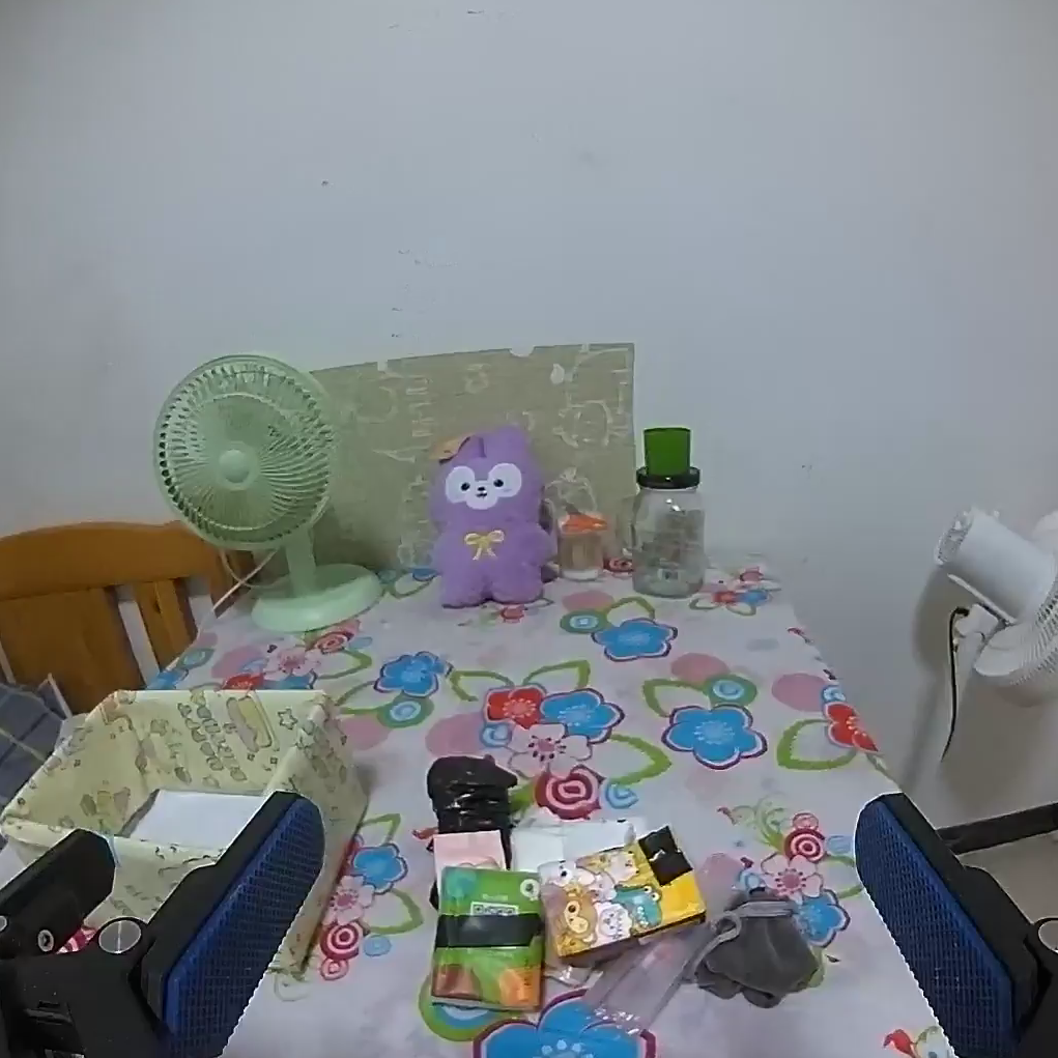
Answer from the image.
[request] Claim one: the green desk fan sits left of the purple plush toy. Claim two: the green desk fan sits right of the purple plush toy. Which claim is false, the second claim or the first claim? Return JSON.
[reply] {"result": "the second claim"}
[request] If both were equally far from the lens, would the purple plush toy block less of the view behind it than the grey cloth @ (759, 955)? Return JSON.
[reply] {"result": "no"}
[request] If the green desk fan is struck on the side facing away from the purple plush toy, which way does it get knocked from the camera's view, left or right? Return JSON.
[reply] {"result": "right"}
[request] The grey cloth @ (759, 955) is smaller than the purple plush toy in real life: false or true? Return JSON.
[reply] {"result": "true"}
